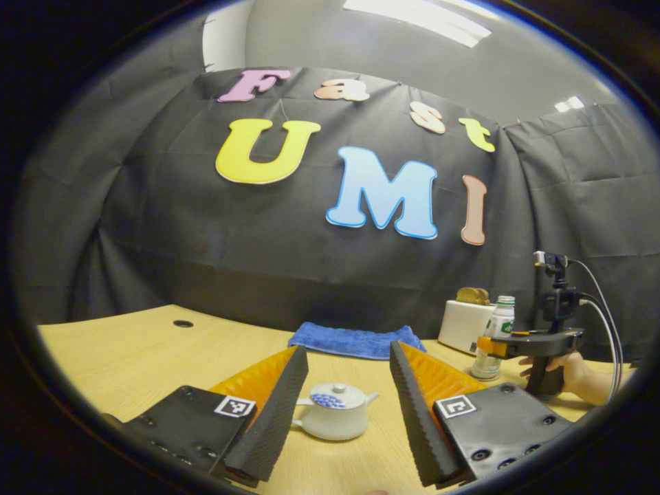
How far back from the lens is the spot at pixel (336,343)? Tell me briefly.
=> That's 0.503 m.
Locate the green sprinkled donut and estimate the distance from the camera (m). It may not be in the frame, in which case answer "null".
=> null
